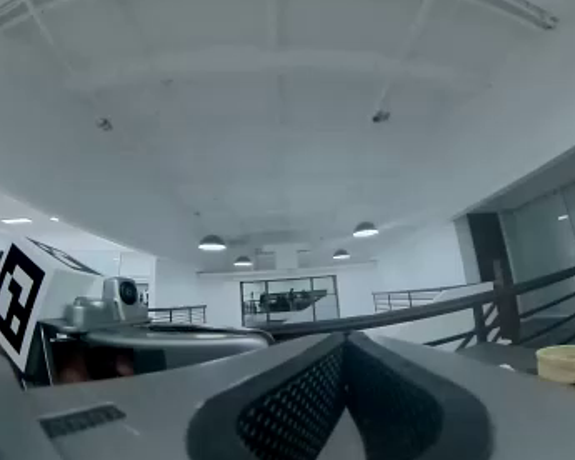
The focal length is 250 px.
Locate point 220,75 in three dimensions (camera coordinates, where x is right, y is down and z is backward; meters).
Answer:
(-0.883, -1.852, -2.818)

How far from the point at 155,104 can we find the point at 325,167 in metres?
2.939

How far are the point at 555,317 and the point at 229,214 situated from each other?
7421 millimetres

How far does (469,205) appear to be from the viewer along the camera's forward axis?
3.202 m

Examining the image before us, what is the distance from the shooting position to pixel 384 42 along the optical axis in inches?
89.11

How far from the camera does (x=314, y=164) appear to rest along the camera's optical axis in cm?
445.5

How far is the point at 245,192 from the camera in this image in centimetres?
531.6

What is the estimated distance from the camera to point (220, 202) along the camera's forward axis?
5654mm

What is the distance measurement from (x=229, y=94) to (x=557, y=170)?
213.53 inches

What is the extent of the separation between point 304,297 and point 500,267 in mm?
5400

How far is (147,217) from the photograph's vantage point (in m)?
5.779

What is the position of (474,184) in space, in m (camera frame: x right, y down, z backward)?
(2.735, -0.667, -3.029)

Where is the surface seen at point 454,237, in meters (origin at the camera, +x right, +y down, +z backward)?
(3.044, 0.177, -3.988)

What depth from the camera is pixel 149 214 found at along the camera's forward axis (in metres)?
5.720

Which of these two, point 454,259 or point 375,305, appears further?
point 375,305

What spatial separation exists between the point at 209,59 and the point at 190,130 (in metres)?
1.282

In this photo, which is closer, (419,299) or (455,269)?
(455,269)

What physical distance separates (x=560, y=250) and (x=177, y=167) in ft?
23.719

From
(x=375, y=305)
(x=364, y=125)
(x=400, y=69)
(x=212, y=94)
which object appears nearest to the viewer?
(x=400, y=69)

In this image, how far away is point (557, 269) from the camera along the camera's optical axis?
2992 mm

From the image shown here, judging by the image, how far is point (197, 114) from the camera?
338.8 cm

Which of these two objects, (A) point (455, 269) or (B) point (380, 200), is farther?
(B) point (380, 200)

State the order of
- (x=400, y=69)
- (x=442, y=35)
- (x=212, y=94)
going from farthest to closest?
(x=212, y=94) > (x=400, y=69) > (x=442, y=35)
